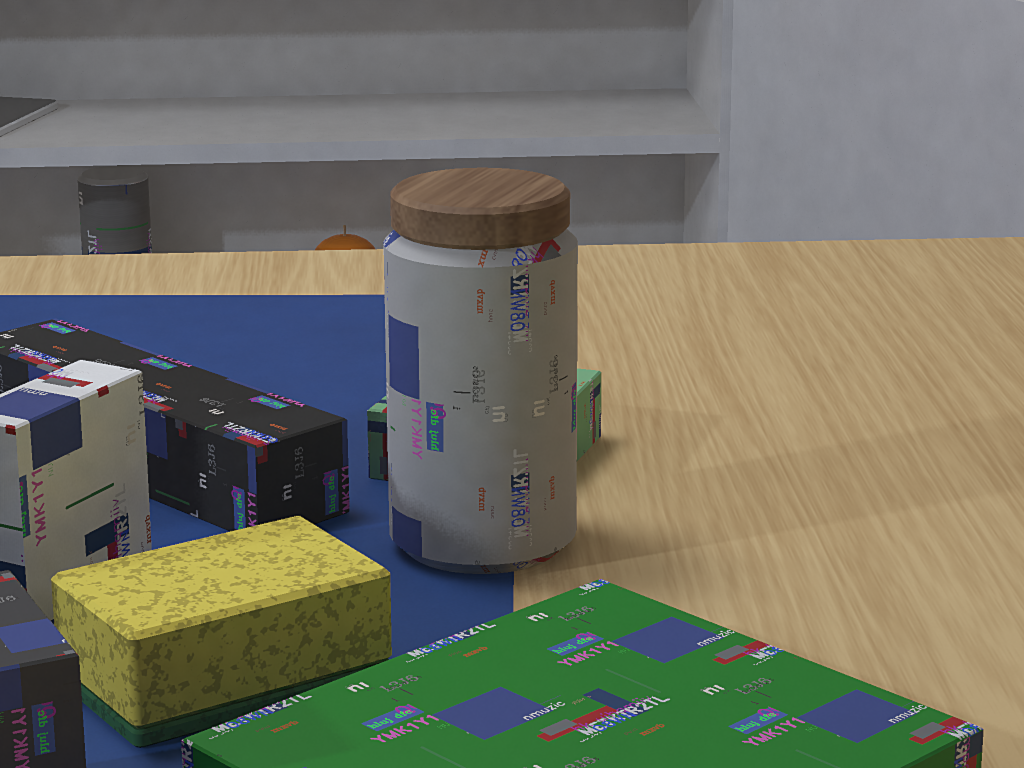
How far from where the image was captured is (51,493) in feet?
2.672

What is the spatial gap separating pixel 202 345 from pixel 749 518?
325 mm

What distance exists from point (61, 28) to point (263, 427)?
152.2 cm

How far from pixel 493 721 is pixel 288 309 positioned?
52.1 cm

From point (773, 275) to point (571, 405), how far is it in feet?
1.317

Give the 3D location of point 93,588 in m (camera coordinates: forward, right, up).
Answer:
(0.778, -0.132, -0.065)

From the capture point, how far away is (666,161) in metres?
2.451

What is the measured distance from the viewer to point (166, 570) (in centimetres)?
79.2

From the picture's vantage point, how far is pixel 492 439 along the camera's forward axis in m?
0.866

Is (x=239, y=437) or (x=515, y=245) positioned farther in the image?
(x=239, y=437)

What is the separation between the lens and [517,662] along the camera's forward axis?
756 mm

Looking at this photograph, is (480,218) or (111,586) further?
(480,218)

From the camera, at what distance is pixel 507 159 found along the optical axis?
95.98 inches

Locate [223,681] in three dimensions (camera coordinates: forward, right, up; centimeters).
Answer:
(76.7, -9.0, -9.3)

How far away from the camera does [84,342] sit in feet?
3.370

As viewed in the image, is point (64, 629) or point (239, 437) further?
point (239, 437)

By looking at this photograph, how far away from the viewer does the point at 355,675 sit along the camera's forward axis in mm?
747
